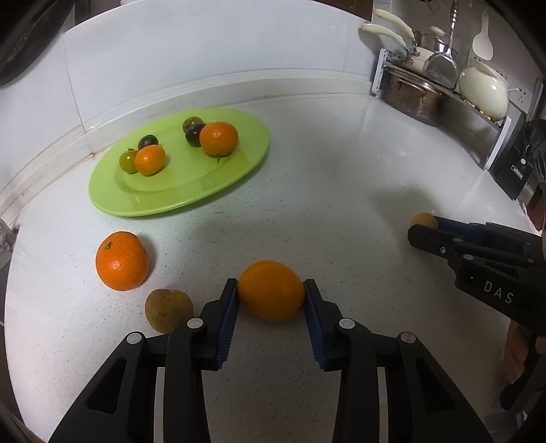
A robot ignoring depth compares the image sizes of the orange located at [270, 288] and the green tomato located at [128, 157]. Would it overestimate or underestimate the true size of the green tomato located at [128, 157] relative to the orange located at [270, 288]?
underestimate
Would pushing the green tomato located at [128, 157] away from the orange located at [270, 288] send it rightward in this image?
no
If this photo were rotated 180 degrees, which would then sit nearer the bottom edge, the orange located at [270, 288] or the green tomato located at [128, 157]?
the green tomato
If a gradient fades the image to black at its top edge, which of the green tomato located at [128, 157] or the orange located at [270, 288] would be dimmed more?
the green tomato
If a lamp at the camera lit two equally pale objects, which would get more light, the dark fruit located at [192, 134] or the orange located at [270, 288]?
the orange
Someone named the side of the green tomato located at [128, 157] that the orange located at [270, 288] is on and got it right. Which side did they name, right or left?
right
